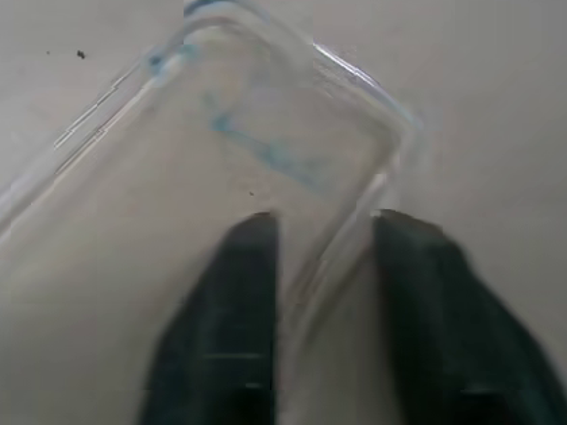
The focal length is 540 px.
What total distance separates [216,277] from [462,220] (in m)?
0.047

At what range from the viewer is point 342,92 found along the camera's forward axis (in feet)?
0.364

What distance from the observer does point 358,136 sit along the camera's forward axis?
10.9 cm

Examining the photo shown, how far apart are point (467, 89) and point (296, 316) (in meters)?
0.057

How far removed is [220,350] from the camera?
65mm

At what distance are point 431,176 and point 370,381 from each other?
0.041 m

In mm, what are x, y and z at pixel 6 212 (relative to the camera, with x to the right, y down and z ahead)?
(-53, 0, 99)

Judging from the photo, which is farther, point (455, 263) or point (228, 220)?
point (228, 220)

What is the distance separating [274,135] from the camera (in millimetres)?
109

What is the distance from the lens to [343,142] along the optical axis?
0.109m

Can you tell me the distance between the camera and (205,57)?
4.45 inches

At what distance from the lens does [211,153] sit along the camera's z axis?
108mm

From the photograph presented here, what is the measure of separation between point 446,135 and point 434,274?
39mm

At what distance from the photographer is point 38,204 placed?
0.334ft

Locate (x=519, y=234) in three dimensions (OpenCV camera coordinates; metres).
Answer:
(0.042, 0.004, 0.097)

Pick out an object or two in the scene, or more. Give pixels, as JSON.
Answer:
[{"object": "thin see-through plastic phone case", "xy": [174, 221]}]

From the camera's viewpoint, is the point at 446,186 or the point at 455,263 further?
the point at 446,186
